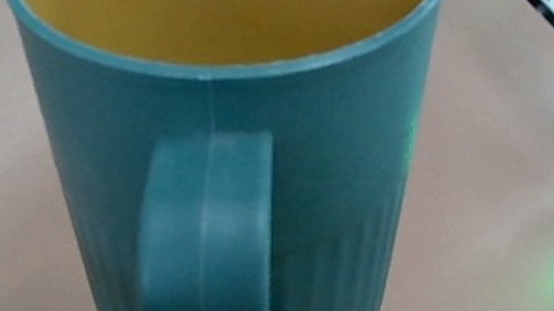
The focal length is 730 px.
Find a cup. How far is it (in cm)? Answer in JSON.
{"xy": [225, 27], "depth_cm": 17.0}
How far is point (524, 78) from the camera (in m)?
1.09
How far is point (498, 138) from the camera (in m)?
0.82
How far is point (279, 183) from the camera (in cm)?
11.3
